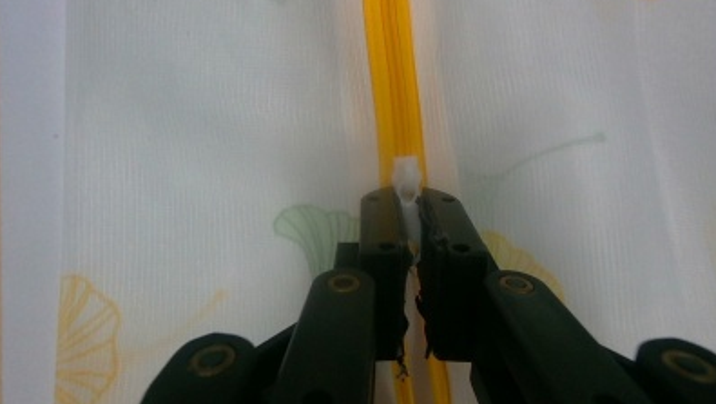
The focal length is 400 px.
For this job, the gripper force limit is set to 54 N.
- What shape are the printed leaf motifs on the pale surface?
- They are fan-shaped, with lines spreading out from a narrow base.
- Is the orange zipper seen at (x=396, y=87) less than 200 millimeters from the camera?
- yes
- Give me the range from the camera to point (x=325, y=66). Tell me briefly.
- Point (x=325, y=66) sits about 113 millimeters away.
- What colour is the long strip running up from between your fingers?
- Yellow-orange.
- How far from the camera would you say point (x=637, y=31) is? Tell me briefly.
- 152 millimeters.
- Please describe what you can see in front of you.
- Your two dark gripper fingers are closed around a small white piece on a zipper-like strip that runs up and down the view. The surface around it is pale and finely ribbed, with faint leaf prints on it.
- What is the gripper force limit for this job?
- The gripper force limit is 54 N.
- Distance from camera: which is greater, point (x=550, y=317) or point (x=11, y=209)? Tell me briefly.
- Point (x=11, y=209) is further.
